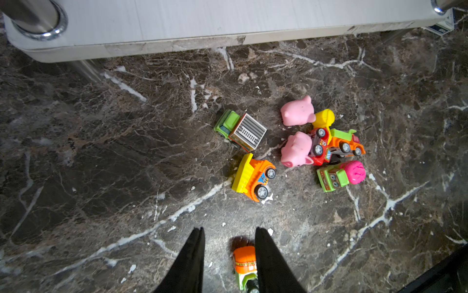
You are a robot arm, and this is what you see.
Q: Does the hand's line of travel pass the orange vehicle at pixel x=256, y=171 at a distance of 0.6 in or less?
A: No.
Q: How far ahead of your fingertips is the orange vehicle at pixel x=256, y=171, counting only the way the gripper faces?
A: Estimated 87 mm.
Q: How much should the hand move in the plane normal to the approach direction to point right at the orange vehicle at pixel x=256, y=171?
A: Go 29 mm to the right and 22 mm down.
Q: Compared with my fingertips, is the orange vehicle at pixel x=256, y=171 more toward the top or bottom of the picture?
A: The orange vehicle at pixel x=256, y=171 is closer to the top edge than the fingertips.
